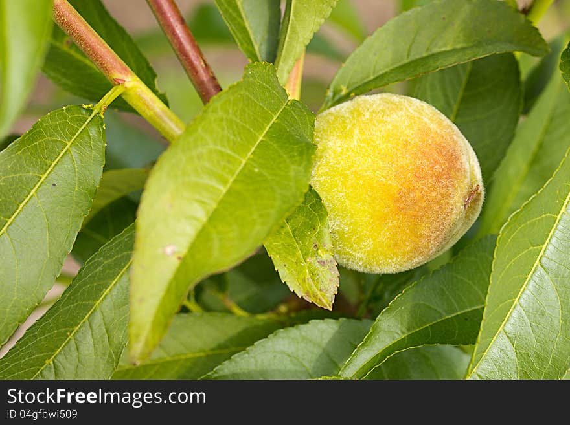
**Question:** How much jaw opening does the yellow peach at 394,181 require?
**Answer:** 5.2 centimetres

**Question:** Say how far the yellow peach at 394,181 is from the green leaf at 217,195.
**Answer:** 7.5 centimetres

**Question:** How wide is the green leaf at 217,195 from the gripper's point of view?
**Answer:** 3.5 centimetres

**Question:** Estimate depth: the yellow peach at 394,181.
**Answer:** 30.1 centimetres

